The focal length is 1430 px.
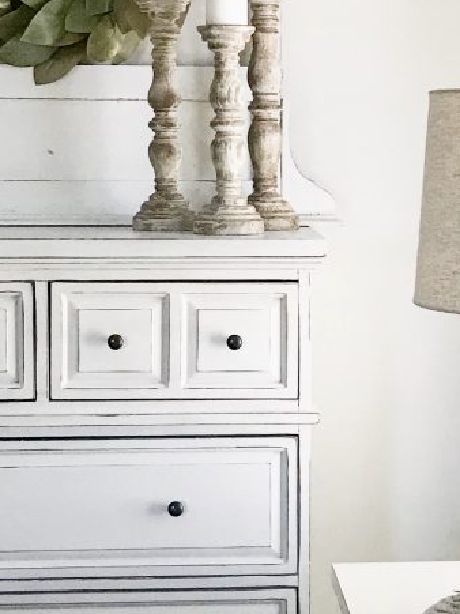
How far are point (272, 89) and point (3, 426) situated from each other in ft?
2.56

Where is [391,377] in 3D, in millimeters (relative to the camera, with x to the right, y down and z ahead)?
(324, 142, 2872)

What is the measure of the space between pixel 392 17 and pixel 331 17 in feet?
0.40

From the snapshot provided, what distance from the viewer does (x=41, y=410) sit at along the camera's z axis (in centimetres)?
236

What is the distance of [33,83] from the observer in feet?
8.95

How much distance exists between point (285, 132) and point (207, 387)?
65 cm

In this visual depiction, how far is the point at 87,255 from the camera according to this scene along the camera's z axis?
2.32 metres

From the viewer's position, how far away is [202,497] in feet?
7.78

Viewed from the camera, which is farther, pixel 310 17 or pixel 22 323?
pixel 310 17

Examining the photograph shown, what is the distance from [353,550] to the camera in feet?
9.54

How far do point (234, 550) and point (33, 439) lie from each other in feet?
1.24

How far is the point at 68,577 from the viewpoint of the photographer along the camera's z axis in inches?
93.6

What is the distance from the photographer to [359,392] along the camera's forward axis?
2.87 m

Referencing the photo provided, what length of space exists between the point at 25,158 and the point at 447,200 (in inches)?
50.0

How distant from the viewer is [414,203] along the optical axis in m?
2.81

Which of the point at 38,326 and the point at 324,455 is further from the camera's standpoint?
the point at 324,455

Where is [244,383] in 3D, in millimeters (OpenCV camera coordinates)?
(24, 125, 2362)

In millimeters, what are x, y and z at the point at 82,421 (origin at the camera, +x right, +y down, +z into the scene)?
(-240, 186, 2358)

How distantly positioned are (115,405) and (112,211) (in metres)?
0.52

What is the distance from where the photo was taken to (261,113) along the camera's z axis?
2.59 metres

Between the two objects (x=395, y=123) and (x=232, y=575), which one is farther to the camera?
(x=395, y=123)
